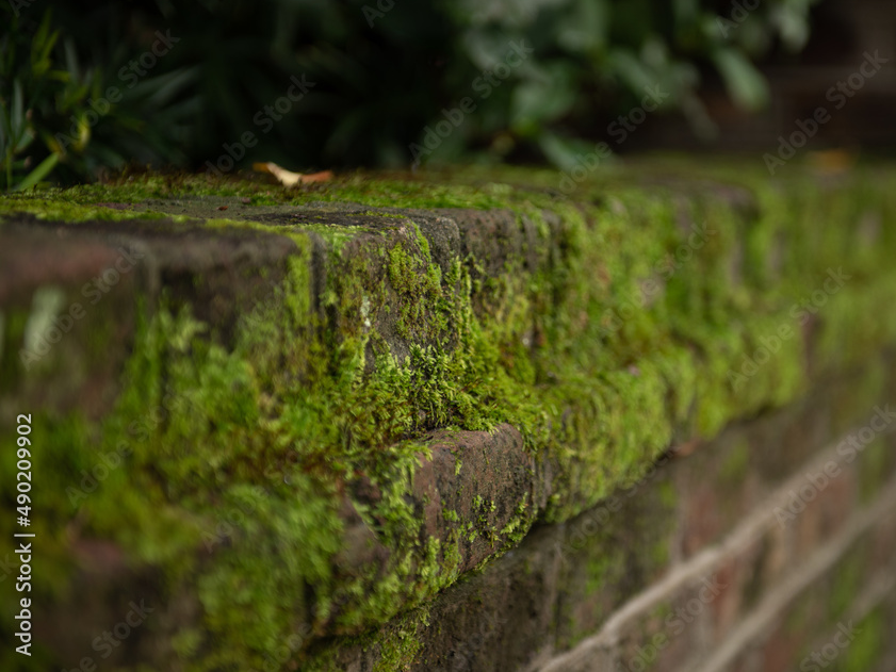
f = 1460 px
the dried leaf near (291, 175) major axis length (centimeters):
4.5
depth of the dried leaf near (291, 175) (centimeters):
84.4
